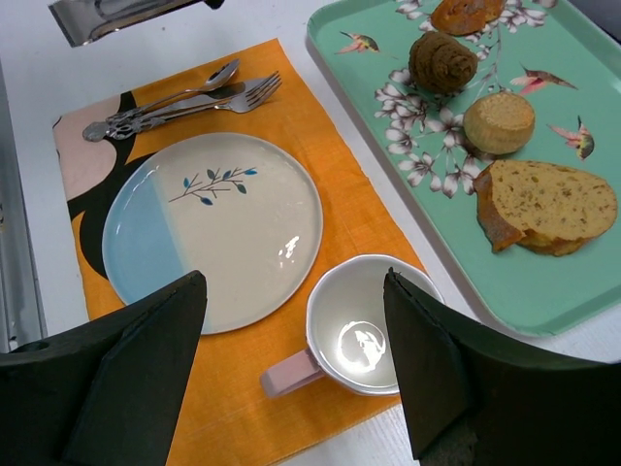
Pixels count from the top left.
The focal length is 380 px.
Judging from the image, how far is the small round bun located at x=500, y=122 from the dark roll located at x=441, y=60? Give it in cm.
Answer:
It's about 8.3 cm.
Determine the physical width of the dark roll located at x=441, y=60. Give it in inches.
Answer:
About 2.7 in.
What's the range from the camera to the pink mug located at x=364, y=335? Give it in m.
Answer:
Roughly 0.310 m.
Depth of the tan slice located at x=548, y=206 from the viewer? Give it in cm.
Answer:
Roughly 34.0 cm from the viewpoint.
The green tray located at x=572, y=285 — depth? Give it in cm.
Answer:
That's 33.4 cm.
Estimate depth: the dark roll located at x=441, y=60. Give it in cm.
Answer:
Maybe 36.8 cm.
